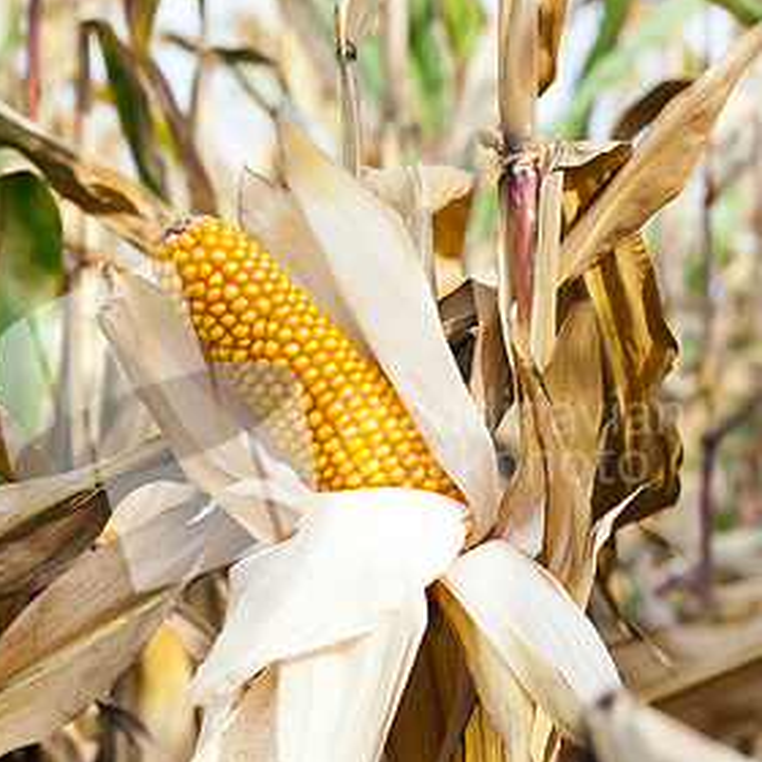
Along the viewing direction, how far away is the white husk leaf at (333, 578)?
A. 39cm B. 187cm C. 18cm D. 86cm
A
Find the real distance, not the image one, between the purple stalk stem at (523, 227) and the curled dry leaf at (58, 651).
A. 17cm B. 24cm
B
